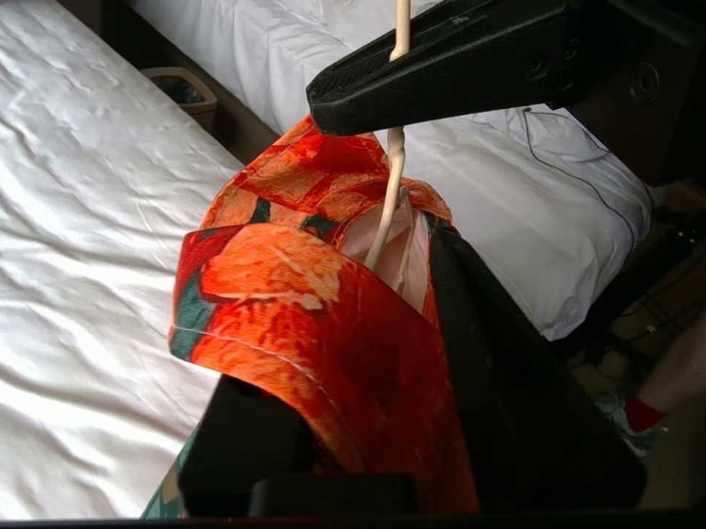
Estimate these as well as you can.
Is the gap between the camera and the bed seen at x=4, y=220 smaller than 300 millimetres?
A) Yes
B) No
B)
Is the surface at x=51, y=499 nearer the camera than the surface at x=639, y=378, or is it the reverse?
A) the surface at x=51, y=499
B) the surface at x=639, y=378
A)
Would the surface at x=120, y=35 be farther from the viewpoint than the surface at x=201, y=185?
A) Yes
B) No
A)
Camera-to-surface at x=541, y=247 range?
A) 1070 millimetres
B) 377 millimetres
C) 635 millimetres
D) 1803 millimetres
A)
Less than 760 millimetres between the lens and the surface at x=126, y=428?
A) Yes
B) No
A)
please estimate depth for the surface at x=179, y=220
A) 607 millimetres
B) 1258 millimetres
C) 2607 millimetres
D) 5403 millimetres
A)
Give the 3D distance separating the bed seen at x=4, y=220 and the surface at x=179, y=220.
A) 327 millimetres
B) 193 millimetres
B)
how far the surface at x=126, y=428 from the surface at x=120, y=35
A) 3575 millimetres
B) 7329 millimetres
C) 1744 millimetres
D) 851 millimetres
C)
